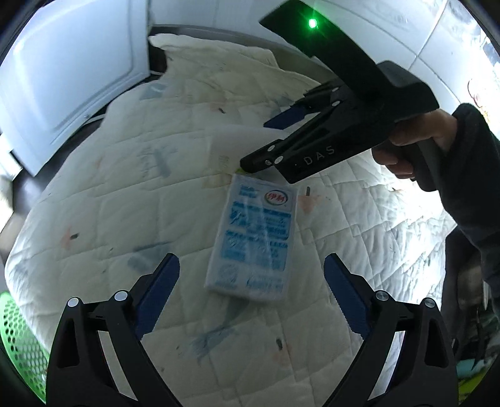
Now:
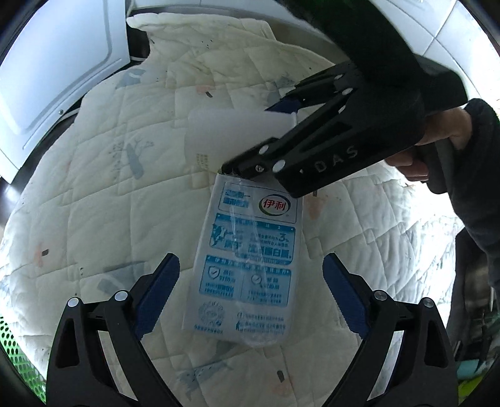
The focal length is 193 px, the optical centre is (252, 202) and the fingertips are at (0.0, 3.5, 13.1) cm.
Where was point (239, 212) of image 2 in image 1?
[250, 201]
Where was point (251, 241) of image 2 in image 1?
[258, 222]
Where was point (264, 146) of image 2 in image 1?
[271, 146]
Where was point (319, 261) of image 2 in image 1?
[311, 248]
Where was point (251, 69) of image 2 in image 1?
[256, 90]
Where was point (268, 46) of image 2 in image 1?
[271, 72]
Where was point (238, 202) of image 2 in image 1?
[249, 194]
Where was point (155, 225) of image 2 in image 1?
[180, 214]
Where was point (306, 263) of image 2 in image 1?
[300, 247]
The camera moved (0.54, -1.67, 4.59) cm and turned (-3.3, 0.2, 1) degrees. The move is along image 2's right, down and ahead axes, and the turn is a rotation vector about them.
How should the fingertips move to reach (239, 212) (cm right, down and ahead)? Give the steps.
Same point in image 1: (250, 201)
Lens distortion: small
Corrected for the turn = (250, 201) rotated by (3.3, -0.2, -1) degrees = (249, 190)
Disparity in y = 190 − 212 = -22 px
Pixels from centre = 190 − 202 = -12 px
Depth = (focal length × move down − pixels from centre × move ahead) / disparity = (193 × (-1.67) − (-12) × 4.59) / (-22) = (-322.31 − (-55.08)) / (-22) = -267.23 / (-22) = 12.1 cm
Right of the camera = (x − centre x) × depth / focal length = (239 − 252) × 12.1 / 193 = -0.8 cm
Down from the camera = (y − centre y) × depth / focal length = (212 − 202) × 12.1 / 193 = 0.6 cm
From the fingertips = (right, down, depth) − fingertips = (-0.8, 0.6, 12.1) − (0.0, 3.5, 13.1) = (-0.8, -2.9, -1.0) cm
Between the fingers? no
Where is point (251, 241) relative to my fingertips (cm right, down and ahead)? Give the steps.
Same point in image 1: (258, 222)
Lens distortion: small
Corrected for the turn = (258, 222) rotated by (3.3, -0.2, -1) degrees = (258, 211)
Disparity in y = 211 − 241 = -30 px
Pixels from centre = 211 − 202 = 9 px
Depth = (focal length × move down − pixels from centre × move ahead) / disparity = (193 × (-1.67) − 9 × 4.59) / (-30) = (-322.31 − 41.31) / (-30) = -363.62 / (-30) = 12.1 cm
Right of the camera = (x − centre x) × depth / focal length = (251 − 252) × 12.1 / 193 = -0.1 cm
Down from the camera = (y − centre y) × depth / focal length = (241 − 202) × 12.1 / 193 = 2.4 cm
From the fingertips = (right, down, depth) − fingertips = (-0.1, 2.4, 12.1) − (0.0, 3.5, 13.1) = (-0.1, -1.1, -1.0) cm
Between the fingers? maybe
